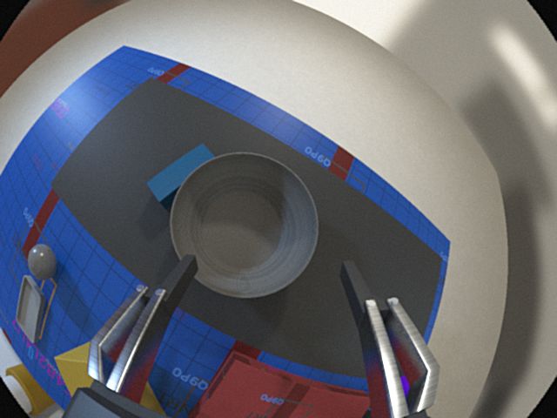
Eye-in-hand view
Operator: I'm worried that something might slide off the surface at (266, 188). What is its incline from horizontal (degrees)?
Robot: 55 deg
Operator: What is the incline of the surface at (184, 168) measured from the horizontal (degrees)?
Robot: 0 deg
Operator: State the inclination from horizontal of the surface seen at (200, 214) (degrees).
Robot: 53 deg
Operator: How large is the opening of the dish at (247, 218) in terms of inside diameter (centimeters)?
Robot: 13.2 centimetres
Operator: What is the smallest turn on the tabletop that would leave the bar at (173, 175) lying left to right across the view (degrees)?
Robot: 45 deg
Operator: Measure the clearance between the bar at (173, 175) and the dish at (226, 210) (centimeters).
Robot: 1.2 centimetres
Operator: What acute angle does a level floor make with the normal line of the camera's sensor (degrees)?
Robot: 67 deg
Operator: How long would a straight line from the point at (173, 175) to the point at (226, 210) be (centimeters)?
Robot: 6.8 centimetres
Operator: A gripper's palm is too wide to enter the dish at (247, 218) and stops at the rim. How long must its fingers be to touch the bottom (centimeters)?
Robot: 4.1 centimetres
